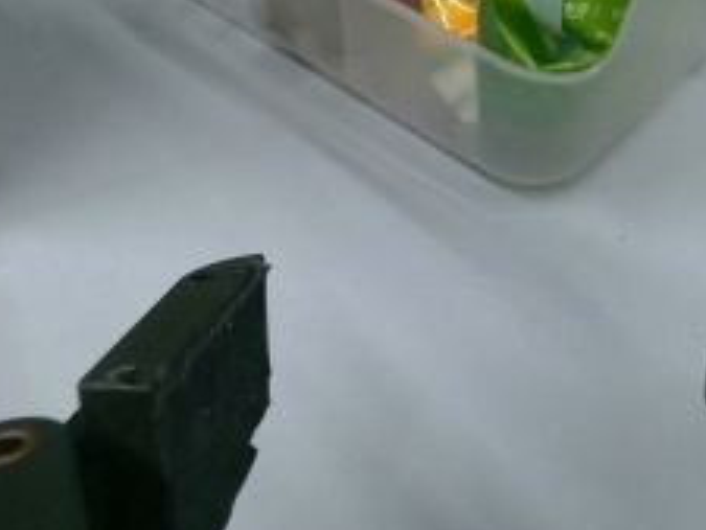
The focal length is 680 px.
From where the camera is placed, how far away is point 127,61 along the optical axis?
271 millimetres

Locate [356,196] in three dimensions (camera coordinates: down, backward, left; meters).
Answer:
(-0.022, -0.219, -0.002)

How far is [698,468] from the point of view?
156mm

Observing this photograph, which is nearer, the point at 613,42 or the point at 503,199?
the point at 613,42

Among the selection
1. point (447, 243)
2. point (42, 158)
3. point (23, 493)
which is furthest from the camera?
point (42, 158)

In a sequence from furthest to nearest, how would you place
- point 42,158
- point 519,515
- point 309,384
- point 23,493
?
point 42,158 > point 309,384 > point 519,515 > point 23,493

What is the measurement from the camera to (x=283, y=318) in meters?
0.193

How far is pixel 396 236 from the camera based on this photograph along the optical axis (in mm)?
207

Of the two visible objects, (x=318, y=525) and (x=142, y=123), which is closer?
(x=318, y=525)

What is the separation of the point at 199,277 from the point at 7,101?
8.15 inches

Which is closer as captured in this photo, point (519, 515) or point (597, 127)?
point (519, 515)

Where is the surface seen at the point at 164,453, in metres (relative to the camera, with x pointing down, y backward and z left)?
(0.018, -0.069, 0.018)

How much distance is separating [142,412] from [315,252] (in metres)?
0.140

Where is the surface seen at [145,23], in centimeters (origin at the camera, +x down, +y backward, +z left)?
(-9.9, -28.6, 8.4)

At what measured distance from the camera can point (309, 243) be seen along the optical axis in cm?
20.8

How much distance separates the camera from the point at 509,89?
0.178 meters

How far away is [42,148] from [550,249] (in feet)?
0.570

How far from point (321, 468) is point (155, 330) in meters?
0.098

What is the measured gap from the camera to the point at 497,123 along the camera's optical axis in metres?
0.192

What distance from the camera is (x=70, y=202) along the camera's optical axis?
8.92 inches

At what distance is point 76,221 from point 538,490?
15.8 cm

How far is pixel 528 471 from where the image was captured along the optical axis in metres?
0.160

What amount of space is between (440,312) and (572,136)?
0.063 meters
